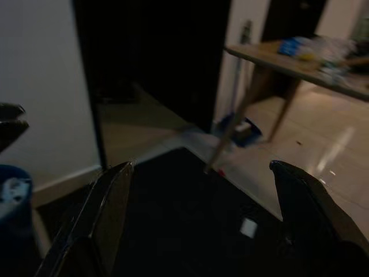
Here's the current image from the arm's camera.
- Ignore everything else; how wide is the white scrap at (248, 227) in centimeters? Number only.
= 6.5
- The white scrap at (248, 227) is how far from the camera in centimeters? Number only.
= 105.1
